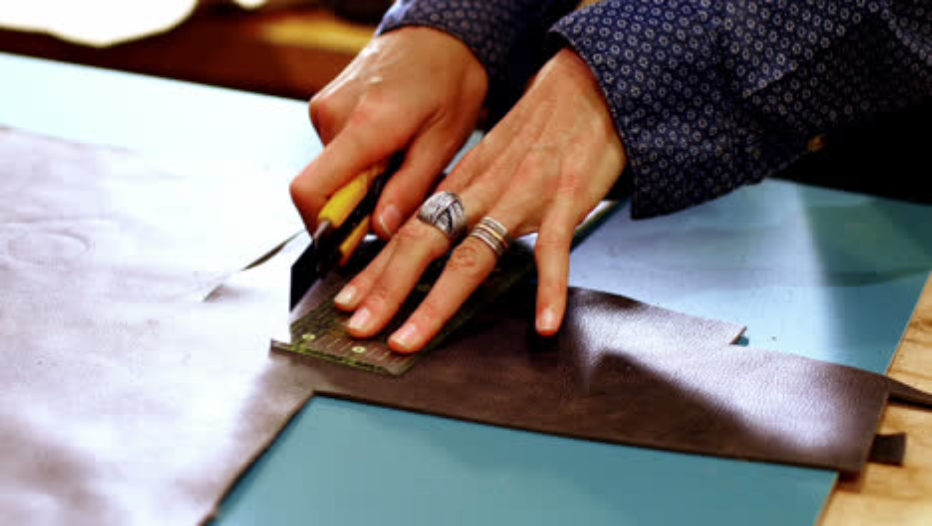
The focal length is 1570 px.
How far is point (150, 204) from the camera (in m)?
0.865
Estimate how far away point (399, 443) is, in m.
0.665
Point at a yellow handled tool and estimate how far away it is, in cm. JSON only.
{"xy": [341, 226], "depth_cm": 80.0}
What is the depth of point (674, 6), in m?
0.804
